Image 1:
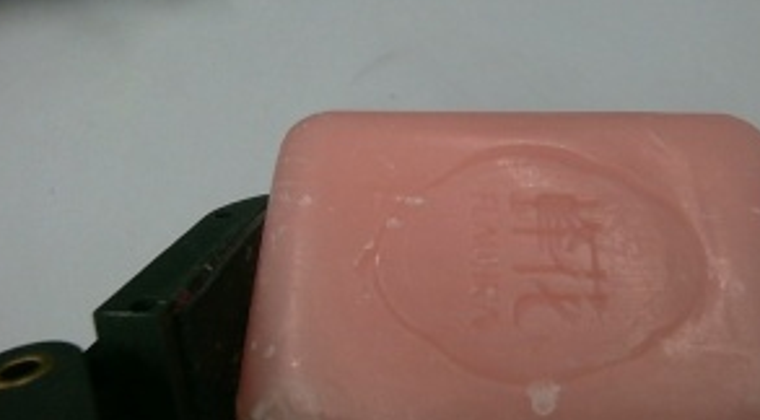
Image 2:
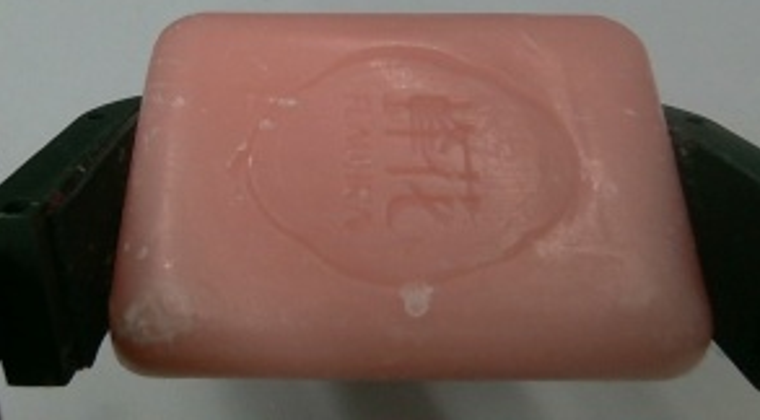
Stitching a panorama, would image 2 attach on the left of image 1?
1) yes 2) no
2
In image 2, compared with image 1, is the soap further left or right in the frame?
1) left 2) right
1
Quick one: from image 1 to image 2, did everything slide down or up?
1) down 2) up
2
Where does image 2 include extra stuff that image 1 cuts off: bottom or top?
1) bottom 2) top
1
